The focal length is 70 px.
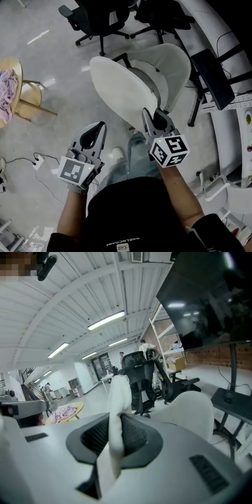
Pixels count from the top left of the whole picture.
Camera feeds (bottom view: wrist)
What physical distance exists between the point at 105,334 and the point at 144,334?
2.481m

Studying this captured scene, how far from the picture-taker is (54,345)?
6.808ft

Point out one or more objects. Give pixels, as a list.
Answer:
- chair [195,409]

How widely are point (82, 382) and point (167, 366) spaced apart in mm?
4745

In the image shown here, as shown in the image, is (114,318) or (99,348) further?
(99,348)

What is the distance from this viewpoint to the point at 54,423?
487 mm

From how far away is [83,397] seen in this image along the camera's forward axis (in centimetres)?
393.6

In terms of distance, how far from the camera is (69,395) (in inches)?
160.07

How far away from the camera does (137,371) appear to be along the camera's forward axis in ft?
3.021

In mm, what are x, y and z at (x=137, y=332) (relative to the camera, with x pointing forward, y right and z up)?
(4291, 753, 2910)

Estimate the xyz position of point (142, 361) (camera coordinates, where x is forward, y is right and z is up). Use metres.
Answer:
(0.868, 0.197, 0.189)

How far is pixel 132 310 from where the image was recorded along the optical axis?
2245mm

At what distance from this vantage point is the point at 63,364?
12.548 ft

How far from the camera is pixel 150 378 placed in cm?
104.1

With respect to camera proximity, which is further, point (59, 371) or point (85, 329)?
point (59, 371)

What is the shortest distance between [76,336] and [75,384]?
9.947ft

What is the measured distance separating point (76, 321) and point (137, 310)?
7.373 ft

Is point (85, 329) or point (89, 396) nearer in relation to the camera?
point (85, 329)
